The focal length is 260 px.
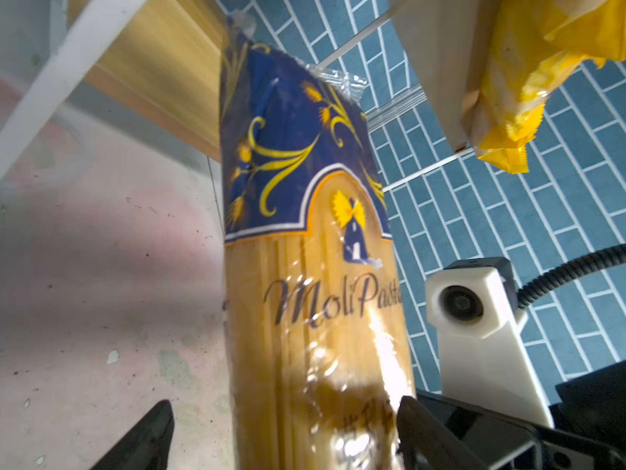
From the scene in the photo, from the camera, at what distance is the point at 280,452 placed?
0.062m

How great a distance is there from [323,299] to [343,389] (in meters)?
0.024

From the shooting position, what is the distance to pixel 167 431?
77 mm

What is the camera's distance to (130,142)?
1.048ft

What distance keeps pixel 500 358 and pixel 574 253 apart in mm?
614

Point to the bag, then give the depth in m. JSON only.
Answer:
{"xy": [307, 284], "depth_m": 0.075}

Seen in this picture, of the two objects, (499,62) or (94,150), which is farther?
(94,150)

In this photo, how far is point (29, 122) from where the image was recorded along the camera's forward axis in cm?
11.9

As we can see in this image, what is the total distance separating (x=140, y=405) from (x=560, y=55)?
36.3cm

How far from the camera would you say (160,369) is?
0.244 metres

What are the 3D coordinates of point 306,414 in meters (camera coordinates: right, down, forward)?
(-0.002, 0.043, 0.065)

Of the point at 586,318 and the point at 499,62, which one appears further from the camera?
the point at 586,318

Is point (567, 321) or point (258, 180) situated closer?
point (258, 180)

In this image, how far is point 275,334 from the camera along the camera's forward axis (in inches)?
2.60

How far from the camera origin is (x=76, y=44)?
0.102 m

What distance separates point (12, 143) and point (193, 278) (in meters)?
0.227

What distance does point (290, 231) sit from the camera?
0.078 m

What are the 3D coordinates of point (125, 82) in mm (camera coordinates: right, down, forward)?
(-93, -70, 126)
